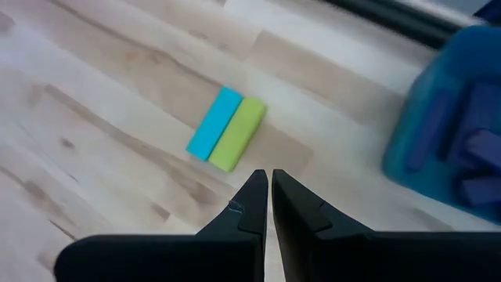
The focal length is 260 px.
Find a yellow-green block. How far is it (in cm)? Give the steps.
Location: (237, 134)
Edges: (218, 167), (257, 99)
Apparent span = sqrt((257 - 218)^2 + (167 - 99)^2) = 78 px
True span: about 7.7 cm
Depth = focal length * true span / apparent span = 260 * 7.7 / 78 = 25.7 cm
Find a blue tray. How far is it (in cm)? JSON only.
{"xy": [453, 141], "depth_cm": 21.8}
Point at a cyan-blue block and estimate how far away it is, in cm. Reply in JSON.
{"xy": [214, 124], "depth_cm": 25.6}
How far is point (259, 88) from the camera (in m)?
0.267
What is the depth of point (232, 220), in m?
0.064
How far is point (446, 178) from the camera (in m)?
0.224
